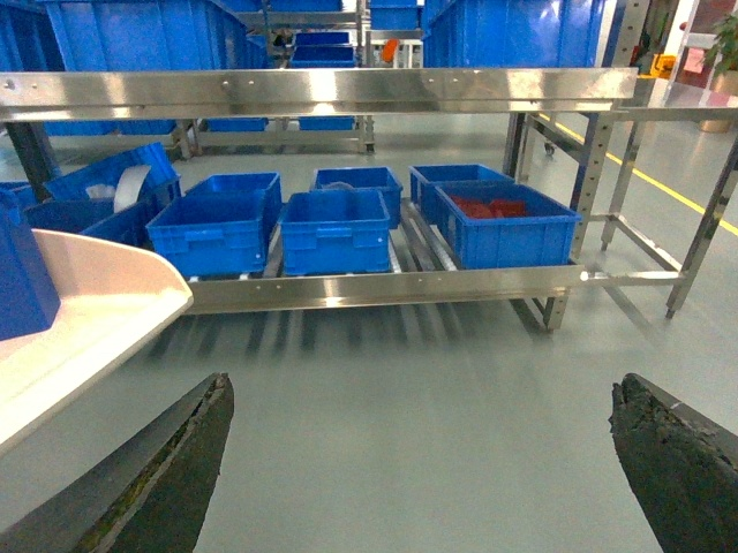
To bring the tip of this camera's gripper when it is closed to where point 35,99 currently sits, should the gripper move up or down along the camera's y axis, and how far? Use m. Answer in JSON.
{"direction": "up", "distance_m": 0.434}

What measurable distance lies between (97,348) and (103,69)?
103.1 cm

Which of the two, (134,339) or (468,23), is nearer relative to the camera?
(134,339)

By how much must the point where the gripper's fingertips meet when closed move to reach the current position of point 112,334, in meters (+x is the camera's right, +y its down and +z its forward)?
(-0.163, 0.006, 0.164)

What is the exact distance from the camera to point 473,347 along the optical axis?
63.27 inches

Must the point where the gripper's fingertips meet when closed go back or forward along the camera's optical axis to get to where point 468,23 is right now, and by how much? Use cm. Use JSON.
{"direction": "forward", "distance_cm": 96.1}

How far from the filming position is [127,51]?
1.006 m

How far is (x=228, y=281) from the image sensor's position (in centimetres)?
130.0

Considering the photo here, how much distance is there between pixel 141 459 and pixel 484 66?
3.978ft

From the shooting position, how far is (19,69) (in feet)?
3.416

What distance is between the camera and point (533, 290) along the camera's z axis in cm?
141.2

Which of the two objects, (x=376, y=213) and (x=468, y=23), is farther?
(x=376, y=213)

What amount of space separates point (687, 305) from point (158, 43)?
1992 mm

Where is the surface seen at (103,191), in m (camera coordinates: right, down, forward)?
(-1.001, -0.341, 1.672)

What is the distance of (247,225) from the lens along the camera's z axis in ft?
4.360

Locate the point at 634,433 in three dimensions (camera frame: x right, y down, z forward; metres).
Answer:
(0.050, 0.029, 0.090)

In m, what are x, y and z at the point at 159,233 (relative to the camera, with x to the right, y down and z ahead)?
(-0.618, -0.147, 1.304)

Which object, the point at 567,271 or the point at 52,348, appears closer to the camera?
the point at 52,348

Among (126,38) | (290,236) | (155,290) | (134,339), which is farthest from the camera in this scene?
(290,236)

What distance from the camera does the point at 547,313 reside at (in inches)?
65.50

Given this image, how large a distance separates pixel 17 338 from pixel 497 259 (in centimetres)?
125.8

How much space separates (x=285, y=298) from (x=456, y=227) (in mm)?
567

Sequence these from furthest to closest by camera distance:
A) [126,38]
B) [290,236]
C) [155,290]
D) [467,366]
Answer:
[467,366] → [290,236] → [126,38] → [155,290]

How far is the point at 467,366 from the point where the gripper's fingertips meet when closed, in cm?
147.3

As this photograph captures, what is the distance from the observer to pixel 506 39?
42.81 inches

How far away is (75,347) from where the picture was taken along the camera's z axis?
272 millimetres

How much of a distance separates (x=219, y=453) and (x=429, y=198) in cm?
175.4
